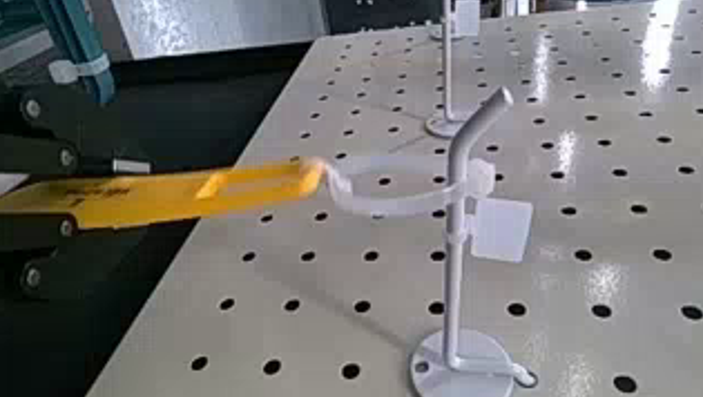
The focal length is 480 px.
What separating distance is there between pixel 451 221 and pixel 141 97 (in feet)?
1.512

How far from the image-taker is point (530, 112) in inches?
11.65

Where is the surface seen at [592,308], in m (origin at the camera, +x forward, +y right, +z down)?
(0.173, 0.086, 0.040)

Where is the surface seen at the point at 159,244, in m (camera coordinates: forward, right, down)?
(0.269, -0.108, 0.026)

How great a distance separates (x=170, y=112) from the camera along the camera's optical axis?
0.444m

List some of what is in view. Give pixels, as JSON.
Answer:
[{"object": "yellow handle", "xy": [172, 192]}]

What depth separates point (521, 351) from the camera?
163mm

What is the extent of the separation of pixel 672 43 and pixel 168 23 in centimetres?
215.5

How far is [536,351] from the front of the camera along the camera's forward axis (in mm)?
162

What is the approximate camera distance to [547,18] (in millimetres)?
432

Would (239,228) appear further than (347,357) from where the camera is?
Yes

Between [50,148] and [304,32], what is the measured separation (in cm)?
430.9

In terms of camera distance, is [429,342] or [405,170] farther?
[405,170]

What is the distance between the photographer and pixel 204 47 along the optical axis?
2.403 m

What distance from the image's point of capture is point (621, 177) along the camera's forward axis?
0.760 ft

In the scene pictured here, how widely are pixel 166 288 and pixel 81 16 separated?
116 millimetres

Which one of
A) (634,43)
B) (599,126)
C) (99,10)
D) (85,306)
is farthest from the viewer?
(99,10)

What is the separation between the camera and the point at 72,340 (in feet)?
0.713
